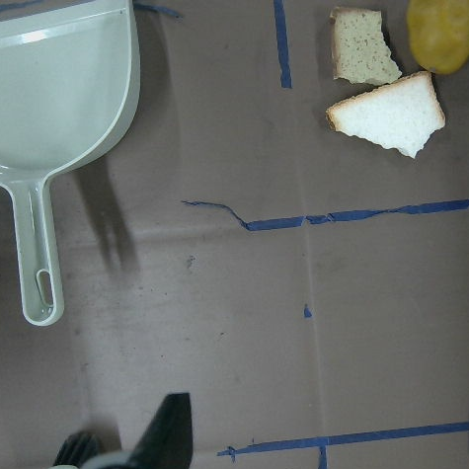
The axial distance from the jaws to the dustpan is 31.4 cm.
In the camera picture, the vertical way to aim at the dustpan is up.
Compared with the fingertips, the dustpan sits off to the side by 24.6 cm left.
